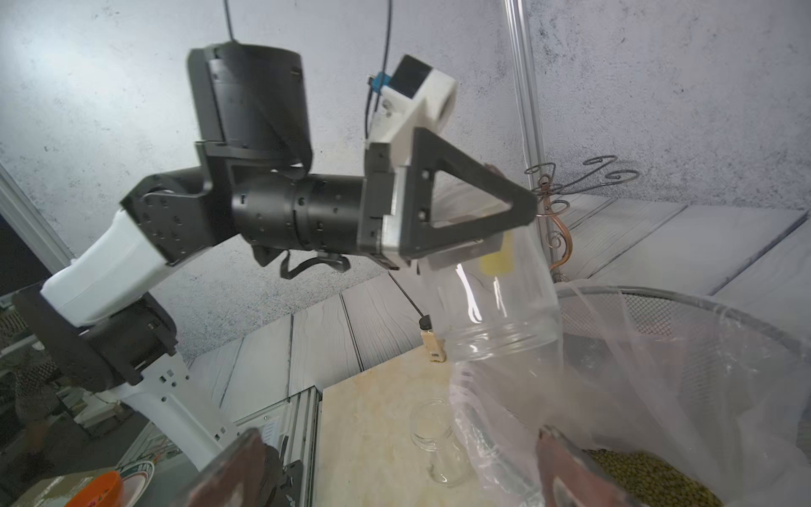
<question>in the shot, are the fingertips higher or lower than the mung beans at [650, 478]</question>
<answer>higher</answer>
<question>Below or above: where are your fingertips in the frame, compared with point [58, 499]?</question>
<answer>above</answer>
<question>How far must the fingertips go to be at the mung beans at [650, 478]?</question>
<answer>39.4 centimeters</answer>
